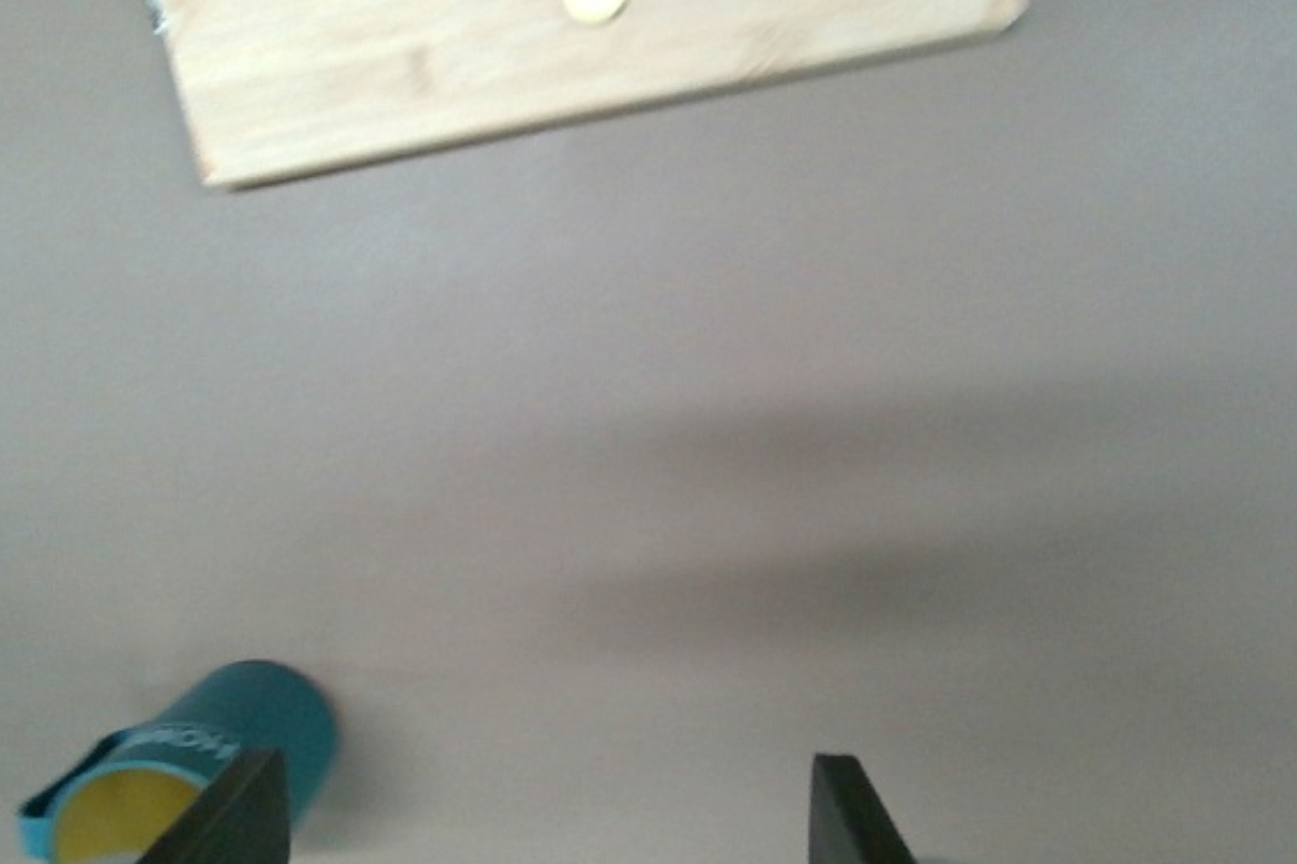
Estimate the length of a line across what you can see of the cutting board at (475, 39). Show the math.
True size ≈ 31.6 cm
Opposite edges: (167, 39), (957, 39)
Size in pixels = 957 - 167 = 790 px
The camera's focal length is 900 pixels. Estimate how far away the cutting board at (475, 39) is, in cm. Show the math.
Depth = focal length · true size / size in pixels = 900 · 31.6 / 790 = 36.0 cm
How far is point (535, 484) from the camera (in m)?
0.40
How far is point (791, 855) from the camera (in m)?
0.43
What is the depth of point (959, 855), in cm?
42.4
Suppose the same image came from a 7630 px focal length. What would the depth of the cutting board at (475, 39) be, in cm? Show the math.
Depth = focal length · true size / size in pixels = 7630 · 31.6 / 790 = 305.2 cm
